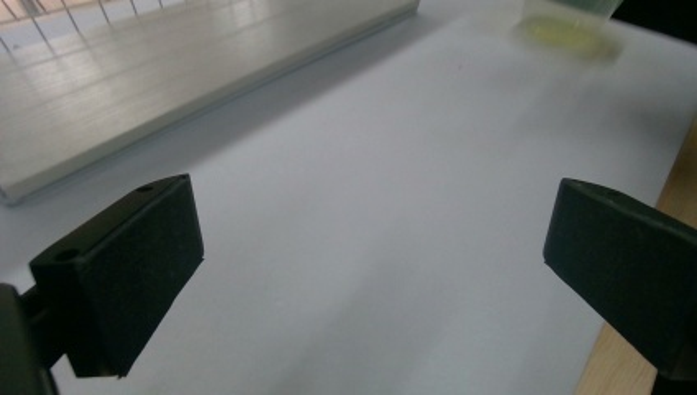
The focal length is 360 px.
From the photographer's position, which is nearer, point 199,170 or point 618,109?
point 199,170

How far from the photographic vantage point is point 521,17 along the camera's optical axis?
1.356 ft

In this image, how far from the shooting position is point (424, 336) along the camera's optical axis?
0.166m

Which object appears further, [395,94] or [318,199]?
[395,94]

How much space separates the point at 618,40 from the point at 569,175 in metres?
0.256

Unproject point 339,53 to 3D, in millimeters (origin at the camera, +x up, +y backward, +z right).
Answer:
(133, -328, -9)

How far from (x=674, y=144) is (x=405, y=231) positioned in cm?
24.2

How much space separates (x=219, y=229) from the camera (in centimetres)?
19.6

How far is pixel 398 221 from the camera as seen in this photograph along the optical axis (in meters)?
0.209

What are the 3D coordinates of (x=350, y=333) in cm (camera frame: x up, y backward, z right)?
(-6.2, -16.5, 0.1)

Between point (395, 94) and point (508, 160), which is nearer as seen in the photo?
point (508, 160)

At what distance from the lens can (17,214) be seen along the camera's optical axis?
0.636ft

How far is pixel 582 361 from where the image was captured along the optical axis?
0.537 ft

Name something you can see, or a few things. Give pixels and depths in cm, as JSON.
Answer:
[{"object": "disc", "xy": [567, 28], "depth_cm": 39.5}]

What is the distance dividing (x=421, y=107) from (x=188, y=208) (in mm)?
232

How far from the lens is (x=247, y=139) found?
24.5 cm

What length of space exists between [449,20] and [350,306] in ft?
1.148

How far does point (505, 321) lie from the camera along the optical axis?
17.3cm
